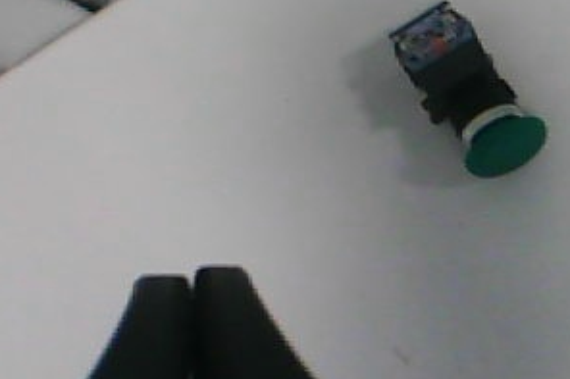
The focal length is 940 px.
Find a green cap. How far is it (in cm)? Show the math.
Location: (505, 143)
Edges: (465, 165), (544, 125)
Size in pixels = √((544 - 465)² + (165 - 125)²) = 89 px
True size ≈ 3.7 cm
Distance from the camera = focal length · true size / size in pixels = 940 · 3.7 / 89 = 39.1 cm
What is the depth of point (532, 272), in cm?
40.8
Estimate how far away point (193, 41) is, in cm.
52.3
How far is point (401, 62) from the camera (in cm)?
44.3
